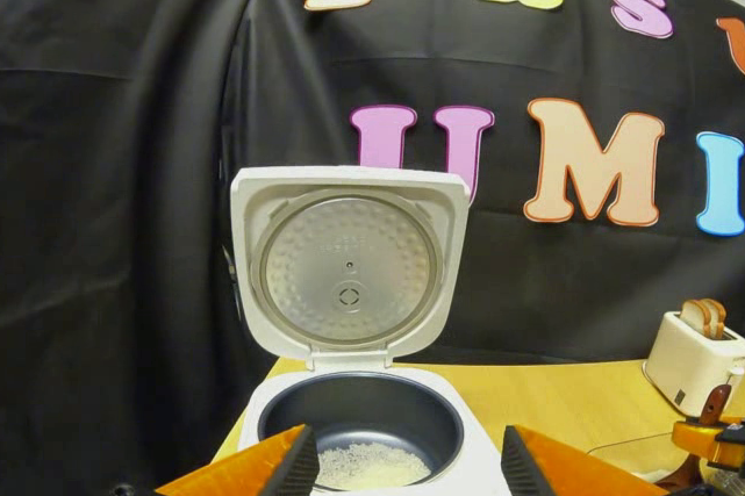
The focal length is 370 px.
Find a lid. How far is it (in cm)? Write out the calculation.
Position in the image: (346, 231)
Edge pixels: (236, 267), (457, 267)
Span in the image = 457 − 236 = 221 px
Real span ≈ 23.1 cm
Distance from the camera = focal length × real span / span in the image = 370 × 23.1 / 221 = 38.7 cm
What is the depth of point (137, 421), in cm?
46.9
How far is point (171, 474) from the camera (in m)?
0.535
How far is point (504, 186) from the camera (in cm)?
72.5
